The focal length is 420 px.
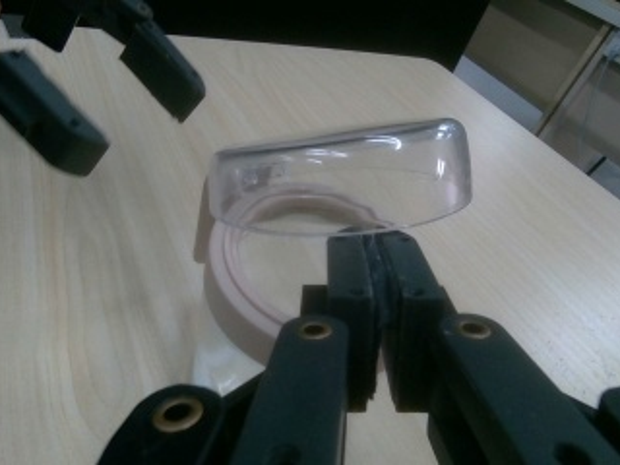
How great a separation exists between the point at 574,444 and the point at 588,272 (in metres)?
0.359

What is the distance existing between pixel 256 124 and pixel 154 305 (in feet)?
0.688

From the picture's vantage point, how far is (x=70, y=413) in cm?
17.9

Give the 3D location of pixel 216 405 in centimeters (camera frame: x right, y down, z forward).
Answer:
(-1.2, 2.3, 5.7)

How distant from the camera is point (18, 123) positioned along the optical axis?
0.437ft

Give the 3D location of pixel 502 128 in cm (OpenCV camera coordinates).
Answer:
(24.6, -13.2, 52.5)

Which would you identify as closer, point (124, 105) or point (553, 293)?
point (553, 293)

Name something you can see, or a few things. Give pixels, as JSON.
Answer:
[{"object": "clear lid", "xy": [345, 179]}]

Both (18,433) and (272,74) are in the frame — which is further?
(272,74)

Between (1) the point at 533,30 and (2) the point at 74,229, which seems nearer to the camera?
(2) the point at 74,229

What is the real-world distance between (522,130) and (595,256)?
23.5 centimetres

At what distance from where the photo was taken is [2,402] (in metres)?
0.177

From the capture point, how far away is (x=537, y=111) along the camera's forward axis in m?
1.417

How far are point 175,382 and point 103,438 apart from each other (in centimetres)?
3.5

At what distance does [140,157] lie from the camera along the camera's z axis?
0.311 meters

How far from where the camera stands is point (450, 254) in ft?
1.033

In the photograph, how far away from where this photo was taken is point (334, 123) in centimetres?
42.2

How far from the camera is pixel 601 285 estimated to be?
1.093ft
